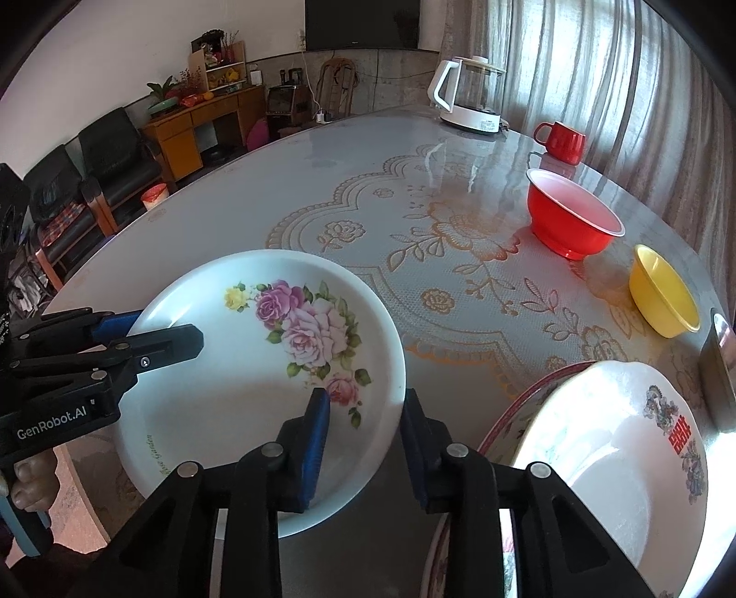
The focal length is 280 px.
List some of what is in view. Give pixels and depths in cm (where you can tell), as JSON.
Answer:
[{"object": "white kettle", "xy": [469, 101], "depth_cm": 41.2}, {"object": "yellow bowl", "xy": [662, 292]}, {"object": "red mug", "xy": [561, 142], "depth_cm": 40.6}, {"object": "red bowl", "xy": [570, 221], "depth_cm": 17.5}]

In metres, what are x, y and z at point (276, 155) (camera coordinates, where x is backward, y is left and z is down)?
(-0.334, 0.119, -0.233)

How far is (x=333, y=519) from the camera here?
0.10 m

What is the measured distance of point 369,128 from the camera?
416 mm

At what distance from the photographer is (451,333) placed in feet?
0.53

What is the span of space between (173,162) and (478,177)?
8.259 feet

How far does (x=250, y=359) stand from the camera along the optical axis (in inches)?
5.67

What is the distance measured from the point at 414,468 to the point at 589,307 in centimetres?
20.8

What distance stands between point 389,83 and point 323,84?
0.56 metres

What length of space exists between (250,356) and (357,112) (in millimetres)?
2291

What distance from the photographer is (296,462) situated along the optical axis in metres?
0.07

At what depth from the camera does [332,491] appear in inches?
3.74

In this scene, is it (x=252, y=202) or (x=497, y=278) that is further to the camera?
(x=252, y=202)

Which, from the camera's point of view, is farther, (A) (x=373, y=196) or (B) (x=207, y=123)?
(B) (x=207, y=123)

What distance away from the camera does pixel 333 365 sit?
137 millimetres

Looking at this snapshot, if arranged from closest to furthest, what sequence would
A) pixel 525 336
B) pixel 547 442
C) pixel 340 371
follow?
pixel 547 442, pixel 340 371, pixel 525 336

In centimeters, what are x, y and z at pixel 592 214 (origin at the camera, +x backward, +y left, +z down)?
(-21.0, -24.6, -11.5)

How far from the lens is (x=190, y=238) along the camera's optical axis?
8.63 inches
